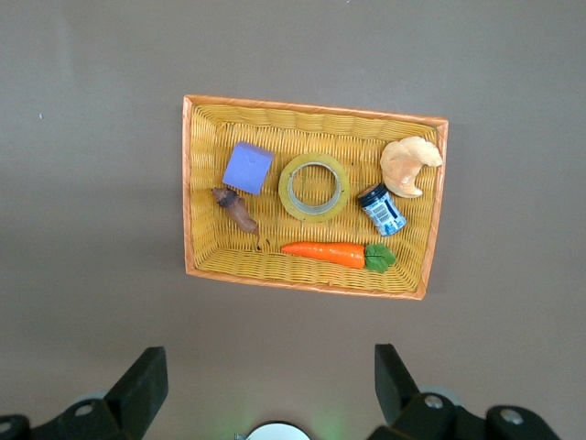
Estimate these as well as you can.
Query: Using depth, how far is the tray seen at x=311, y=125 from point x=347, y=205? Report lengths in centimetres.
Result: 14.8 cm
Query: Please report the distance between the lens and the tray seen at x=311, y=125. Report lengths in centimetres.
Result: 55.5 cm
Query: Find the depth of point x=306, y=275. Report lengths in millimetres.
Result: 588 mm
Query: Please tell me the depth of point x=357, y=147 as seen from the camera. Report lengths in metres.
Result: 0.581 m
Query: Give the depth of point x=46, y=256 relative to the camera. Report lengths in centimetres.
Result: 65.1 cm
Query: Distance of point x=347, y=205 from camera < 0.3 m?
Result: no
